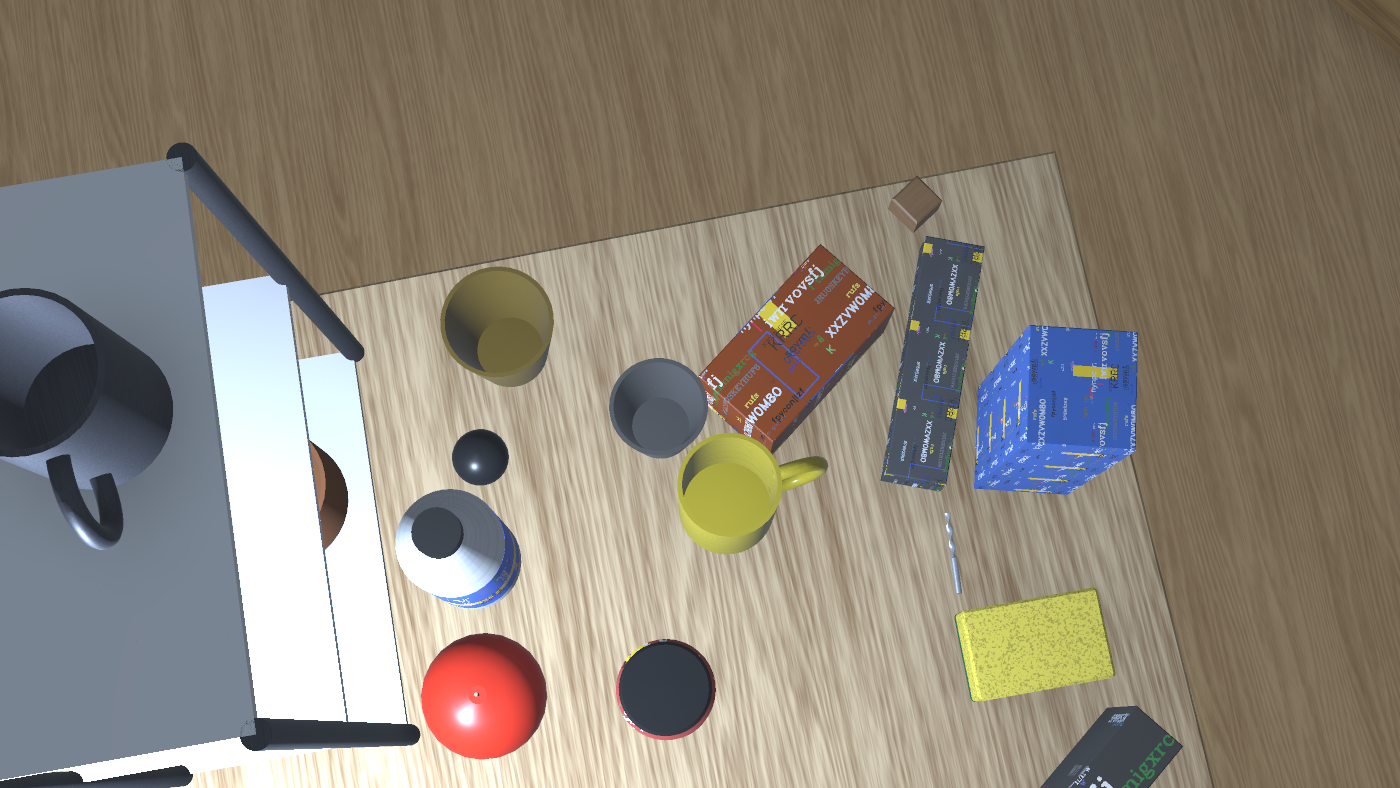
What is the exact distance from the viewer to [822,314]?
3.985 ft

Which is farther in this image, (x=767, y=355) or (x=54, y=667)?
(x=767, y=355)

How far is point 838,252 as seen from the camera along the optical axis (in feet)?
4.271

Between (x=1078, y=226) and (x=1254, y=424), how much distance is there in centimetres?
29.8

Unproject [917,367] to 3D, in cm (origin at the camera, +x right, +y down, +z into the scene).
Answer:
(15.2, -1.8, 124.9)

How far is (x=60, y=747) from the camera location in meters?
0.800

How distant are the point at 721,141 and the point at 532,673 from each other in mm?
1015

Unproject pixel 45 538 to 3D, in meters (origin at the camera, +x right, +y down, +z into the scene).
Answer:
(-0.299, 0.066, 0.818)

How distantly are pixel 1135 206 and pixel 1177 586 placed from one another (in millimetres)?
437

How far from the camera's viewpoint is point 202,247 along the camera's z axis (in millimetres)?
2047

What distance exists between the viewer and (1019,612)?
3.996 ft

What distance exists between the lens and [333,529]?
1.235 m

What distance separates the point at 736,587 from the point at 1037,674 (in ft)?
0.704

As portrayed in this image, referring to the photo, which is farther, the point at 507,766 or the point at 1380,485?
the point at 1380,485

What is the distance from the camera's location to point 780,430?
3.935 ft

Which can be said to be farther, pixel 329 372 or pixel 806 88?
pixel 806 88

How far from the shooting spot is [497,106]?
208.0cm
